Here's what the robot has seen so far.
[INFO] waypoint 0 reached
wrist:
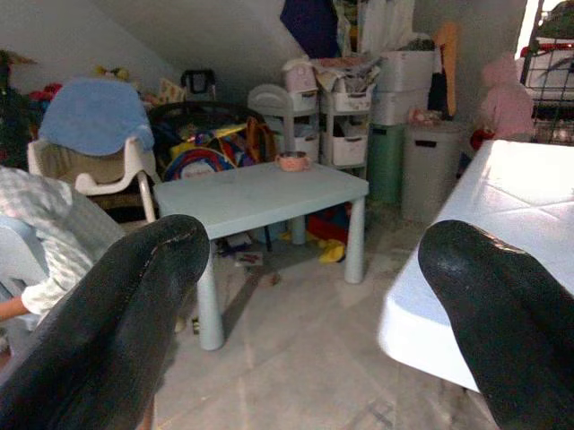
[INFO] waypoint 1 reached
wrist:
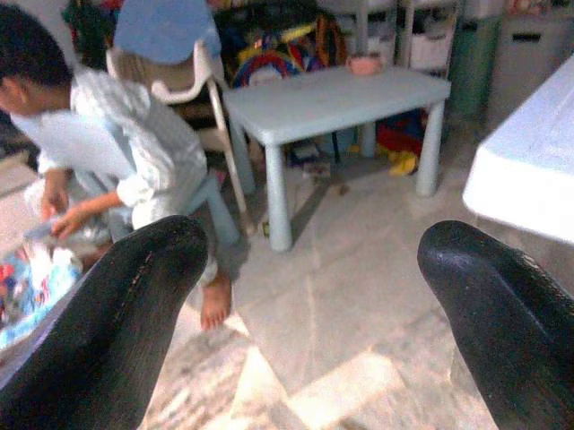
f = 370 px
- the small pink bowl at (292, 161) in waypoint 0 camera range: 146 cm.
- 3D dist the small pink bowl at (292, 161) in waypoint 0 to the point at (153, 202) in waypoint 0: 55 cm.
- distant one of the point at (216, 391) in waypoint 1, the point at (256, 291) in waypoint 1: The point at (256, 291) in waypoint 1.
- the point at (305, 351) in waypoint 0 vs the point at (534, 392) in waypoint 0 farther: The point at (305, 351) in waypoint 0.
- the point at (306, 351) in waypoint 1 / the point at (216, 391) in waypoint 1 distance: 24 cm.
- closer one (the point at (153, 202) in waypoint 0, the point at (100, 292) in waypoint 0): The point at (100, 292) in waypoint 0.
